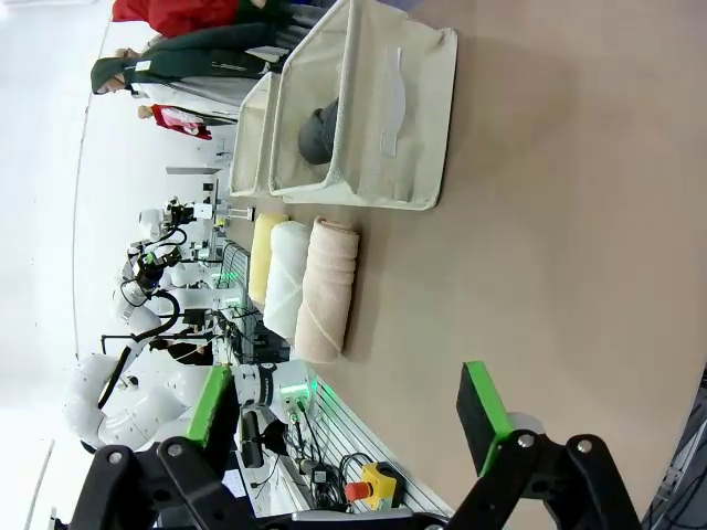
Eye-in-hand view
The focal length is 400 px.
Operator: whats closer to the camera point x=692, y=168 or point x=547, y=321
Robot: point x=692, y=168
Operator: Say which is nearer to the lens: point x=579, y=178 or point x=697, y=290.
Robot: point x=697, y=290
Operator: If I'm looking through this camera, how far away is point x=168, y=223?
Robot: 200.8 centimetres
Operator: Depth ordering question: point x=604, y=282 in front of point x=55, y=189 relative to the camera? Return a boolean.
Robot: true
